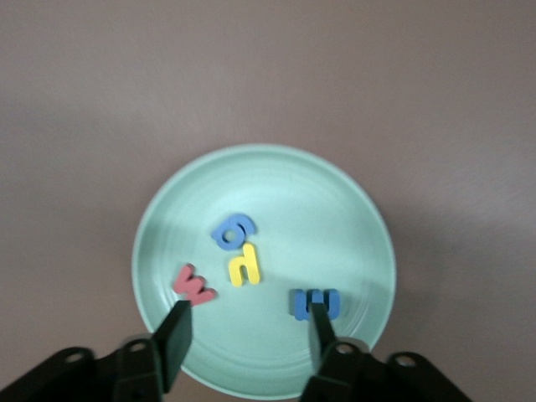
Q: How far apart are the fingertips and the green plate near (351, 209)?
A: 127 mm
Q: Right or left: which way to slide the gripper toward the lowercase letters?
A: left
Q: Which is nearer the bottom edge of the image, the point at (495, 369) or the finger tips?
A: the point at (495, 369)
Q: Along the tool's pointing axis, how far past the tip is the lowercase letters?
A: 103 mm
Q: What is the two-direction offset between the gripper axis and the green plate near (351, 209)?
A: right: 72 mm; up: 50 mm
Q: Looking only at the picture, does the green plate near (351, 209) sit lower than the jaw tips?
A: no
